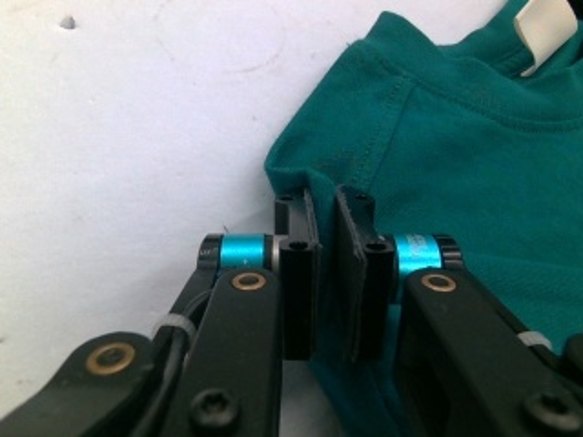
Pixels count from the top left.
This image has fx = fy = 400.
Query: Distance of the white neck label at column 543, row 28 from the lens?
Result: 142 millimetres from the camera.
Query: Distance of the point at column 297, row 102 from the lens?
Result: 137 millimetres from the camera.
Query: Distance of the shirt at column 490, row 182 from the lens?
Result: 114 millimetres from the camera.
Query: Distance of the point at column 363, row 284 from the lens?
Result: 77 millimetres from the camera.
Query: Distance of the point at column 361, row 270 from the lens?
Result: 76 millimetres from the camera.
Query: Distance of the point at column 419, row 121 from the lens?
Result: 119 millimetres from the camera.
